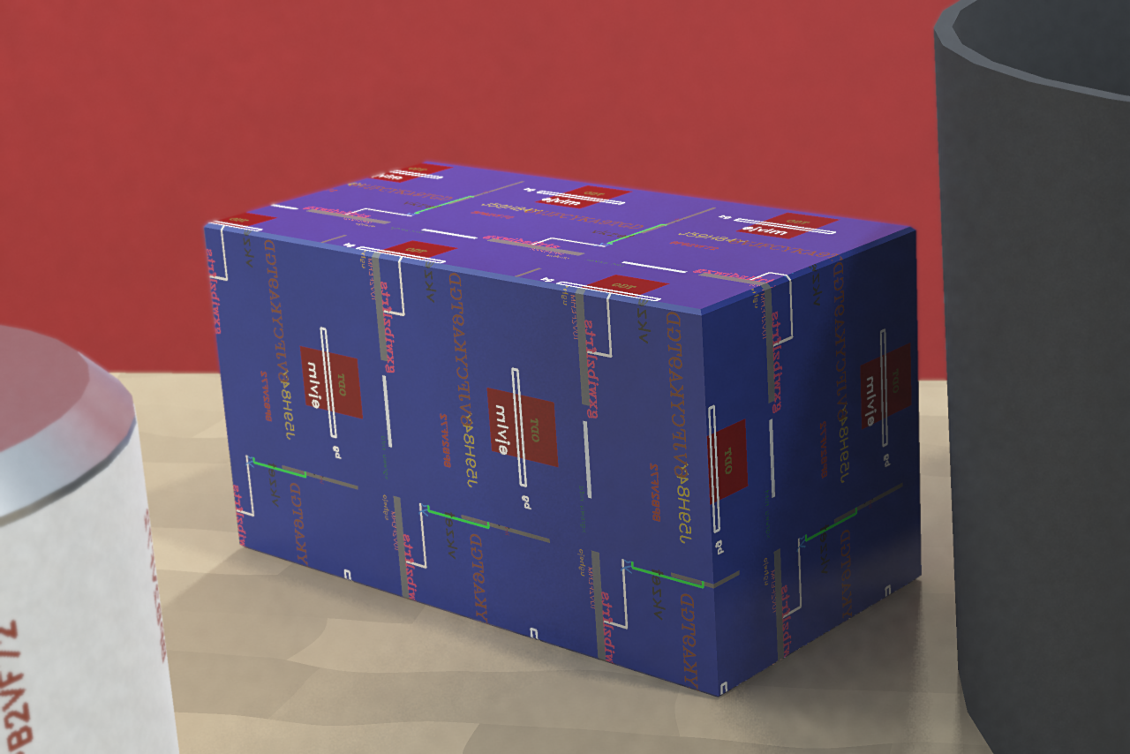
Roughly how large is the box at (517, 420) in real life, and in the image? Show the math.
Real size ≈ 14.5 cm
Edges: (221, 381), (919, 475)
Size in pixels = sqrt((919 - 221)^2 + (475 - 381)^2) = 704 px
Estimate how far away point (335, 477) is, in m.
0.448
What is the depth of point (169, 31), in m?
2.811
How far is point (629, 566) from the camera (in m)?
0.399
